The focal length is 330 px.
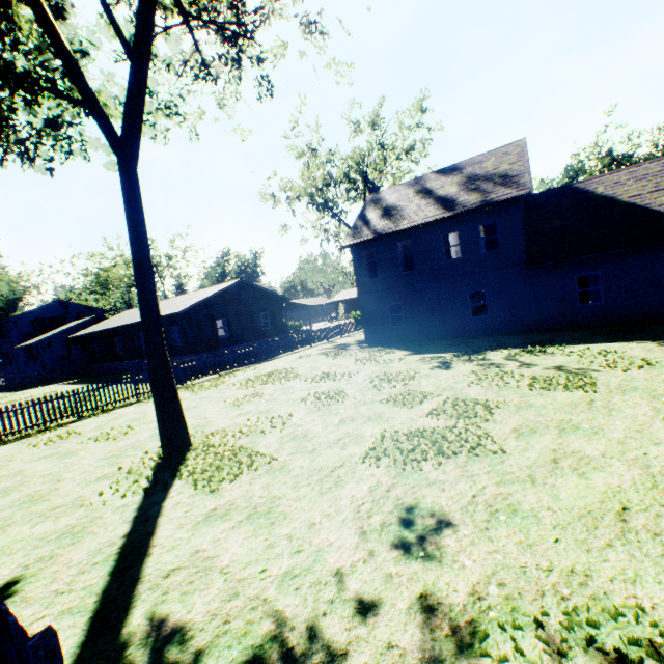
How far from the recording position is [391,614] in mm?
3100

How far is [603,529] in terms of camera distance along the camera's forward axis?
3.68 m

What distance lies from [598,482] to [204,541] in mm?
5433

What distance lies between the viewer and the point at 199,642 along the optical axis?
10.3ft

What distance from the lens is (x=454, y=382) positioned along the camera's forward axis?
10367 millimetres

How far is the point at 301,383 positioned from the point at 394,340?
32.1 feet

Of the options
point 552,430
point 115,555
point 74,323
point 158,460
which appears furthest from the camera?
point 74,323

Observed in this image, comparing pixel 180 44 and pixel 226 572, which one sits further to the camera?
pixel 180 44

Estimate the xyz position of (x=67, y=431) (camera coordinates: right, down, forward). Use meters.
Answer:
(-9.84, 3.69, 12.38)

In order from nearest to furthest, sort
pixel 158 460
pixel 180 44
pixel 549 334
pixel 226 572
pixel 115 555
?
pixel 226 572 → pixel 115 555 → pixel 158 460 → pixel 180 44 → pixel 549 334

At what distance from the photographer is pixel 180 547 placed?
15.1 ft

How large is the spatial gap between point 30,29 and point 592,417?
14.1m

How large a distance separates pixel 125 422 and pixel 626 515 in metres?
13.9

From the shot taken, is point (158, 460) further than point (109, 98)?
No

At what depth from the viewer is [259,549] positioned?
428 cm

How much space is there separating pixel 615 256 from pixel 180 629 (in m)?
20.0

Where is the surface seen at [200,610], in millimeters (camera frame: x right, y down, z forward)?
(-1383, 2935, 3498)

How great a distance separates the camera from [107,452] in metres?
9.16

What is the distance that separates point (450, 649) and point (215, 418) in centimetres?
938

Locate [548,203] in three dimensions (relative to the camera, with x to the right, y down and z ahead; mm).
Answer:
(12726, -7538, 19531)

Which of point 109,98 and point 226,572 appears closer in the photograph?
point 226,572

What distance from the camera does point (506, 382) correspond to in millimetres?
9344

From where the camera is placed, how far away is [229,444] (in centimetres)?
822
